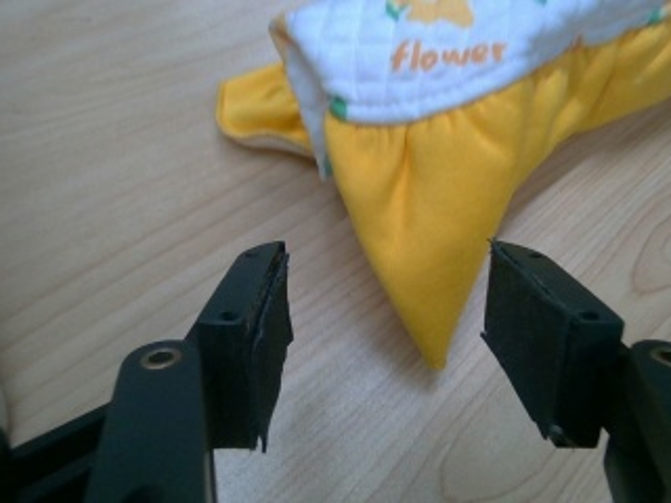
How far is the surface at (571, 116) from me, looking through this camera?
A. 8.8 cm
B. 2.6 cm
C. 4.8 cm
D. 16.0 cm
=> D
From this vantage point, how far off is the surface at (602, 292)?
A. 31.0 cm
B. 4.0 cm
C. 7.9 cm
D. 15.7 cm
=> D
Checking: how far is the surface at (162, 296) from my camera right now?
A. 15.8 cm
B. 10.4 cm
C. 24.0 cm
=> A
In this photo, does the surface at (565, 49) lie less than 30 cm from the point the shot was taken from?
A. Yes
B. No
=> A
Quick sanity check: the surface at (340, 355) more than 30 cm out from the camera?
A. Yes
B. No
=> B
